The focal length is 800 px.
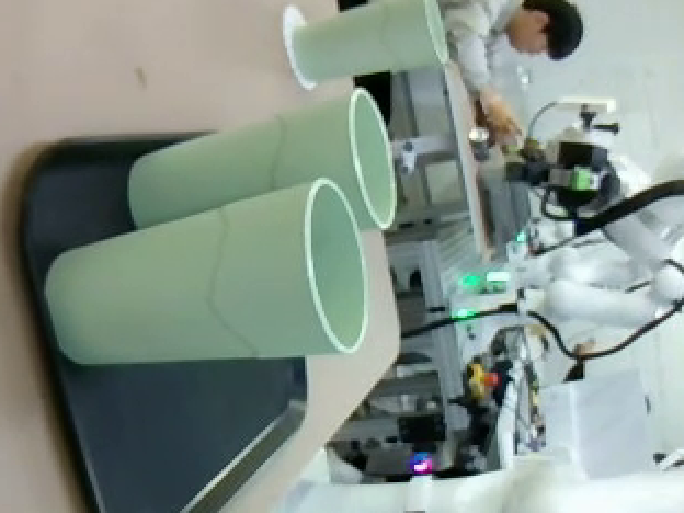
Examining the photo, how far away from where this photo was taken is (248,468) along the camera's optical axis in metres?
0.589

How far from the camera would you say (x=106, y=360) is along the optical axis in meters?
0.416

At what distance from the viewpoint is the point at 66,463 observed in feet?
1.336

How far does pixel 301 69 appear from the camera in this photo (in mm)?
878

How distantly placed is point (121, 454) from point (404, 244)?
2020mm

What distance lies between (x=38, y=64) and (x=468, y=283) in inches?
94.09

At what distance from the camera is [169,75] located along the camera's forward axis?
59.2 cm

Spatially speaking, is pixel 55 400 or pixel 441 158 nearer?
pixel 55 400

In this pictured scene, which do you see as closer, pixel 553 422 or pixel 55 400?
pixel 55 400

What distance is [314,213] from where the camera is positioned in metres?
0.413

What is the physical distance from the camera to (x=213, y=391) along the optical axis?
0.575m

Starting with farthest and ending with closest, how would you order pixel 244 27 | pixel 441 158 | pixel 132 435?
pixel 441 158 > pixel 244 27 > pixel 132 435

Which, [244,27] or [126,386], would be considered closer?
[126,386]

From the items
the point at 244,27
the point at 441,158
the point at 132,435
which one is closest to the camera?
the point at 132,435

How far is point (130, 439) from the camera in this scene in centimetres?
46.3

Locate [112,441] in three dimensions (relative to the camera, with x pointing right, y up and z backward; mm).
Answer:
(-135, -107, -447)

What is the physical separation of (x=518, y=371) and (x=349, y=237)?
234.9cm

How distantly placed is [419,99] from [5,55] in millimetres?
2376

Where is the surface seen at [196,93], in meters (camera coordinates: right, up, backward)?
(-0.116, 0.133, -0.627)

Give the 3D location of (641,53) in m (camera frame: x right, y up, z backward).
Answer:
(1.963, 1.369, -4.927)

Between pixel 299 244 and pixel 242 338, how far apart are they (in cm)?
5.8

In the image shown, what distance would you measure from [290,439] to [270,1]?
18.14 inches

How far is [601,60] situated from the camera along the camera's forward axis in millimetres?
5008
